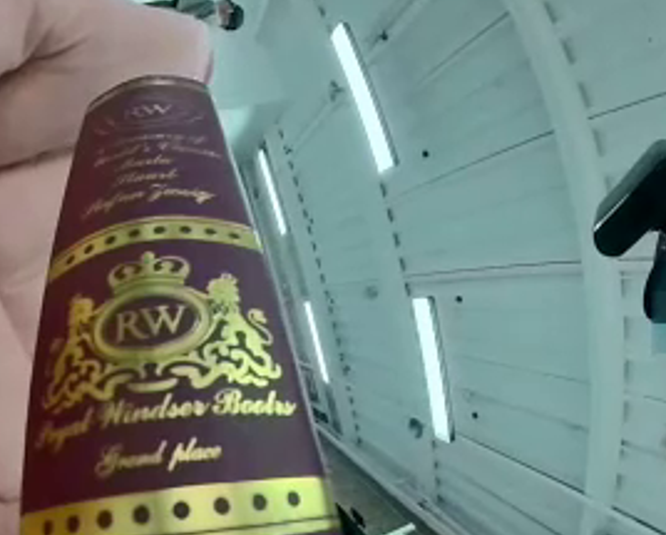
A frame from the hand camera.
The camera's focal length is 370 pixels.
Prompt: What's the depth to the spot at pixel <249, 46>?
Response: 427.4 cm.

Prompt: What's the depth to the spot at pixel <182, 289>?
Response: 8.1 cm.

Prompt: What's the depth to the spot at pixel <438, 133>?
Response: 286.7 cm.

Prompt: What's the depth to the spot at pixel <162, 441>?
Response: 5.7 cm.

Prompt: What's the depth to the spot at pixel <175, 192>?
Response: 10.0 cm.

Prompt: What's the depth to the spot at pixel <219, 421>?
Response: 6.4 cm.

